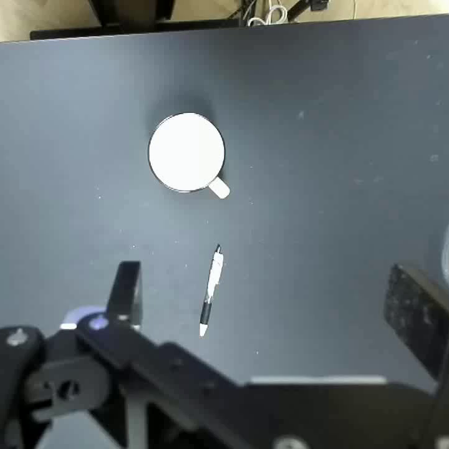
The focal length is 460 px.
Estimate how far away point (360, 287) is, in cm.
70.2
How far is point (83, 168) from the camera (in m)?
0.634
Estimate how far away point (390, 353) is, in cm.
73.0
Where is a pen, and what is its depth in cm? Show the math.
Location: (216, 267)
Opposite edges: (201, 336), (220, 247)
Size in the image = √((220 − 201)² + (336 − 247)²) = 91 px
Physical size ≈ 14.0 cm
Distance from the camera = focal length × physical size ÷ size in the image = 460 × 14.0 ÷ 91 = 70.8 cm
